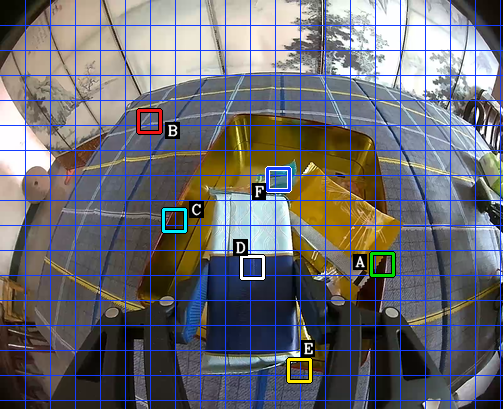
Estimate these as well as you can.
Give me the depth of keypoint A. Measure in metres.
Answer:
It's roughly 0.115 m from the lens.
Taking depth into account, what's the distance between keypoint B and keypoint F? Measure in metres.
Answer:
Around 0.345 m, point to point.
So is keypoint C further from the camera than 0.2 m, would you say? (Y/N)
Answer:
N
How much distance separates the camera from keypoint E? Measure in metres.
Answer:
I'd say 0.122 m.
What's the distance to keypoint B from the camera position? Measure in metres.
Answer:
The camera is 0.350 m from keypoint B.
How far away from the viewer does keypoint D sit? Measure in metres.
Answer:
I'd say 0.107 m.
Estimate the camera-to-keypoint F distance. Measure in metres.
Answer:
It's roughly 0.182 m from the lens.
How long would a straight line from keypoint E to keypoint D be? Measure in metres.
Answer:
Looks like 0.112 m.
